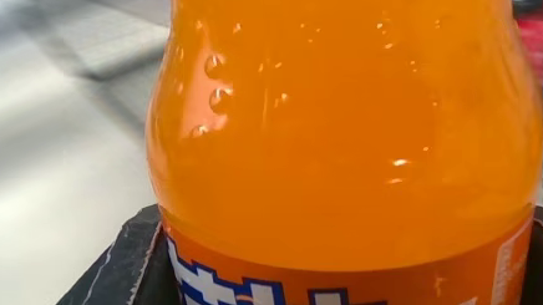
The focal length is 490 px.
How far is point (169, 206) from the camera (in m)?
0.065
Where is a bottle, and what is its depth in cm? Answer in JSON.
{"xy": [356, 258], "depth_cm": 5.7}
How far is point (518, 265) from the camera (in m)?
0.068
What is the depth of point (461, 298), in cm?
6.2
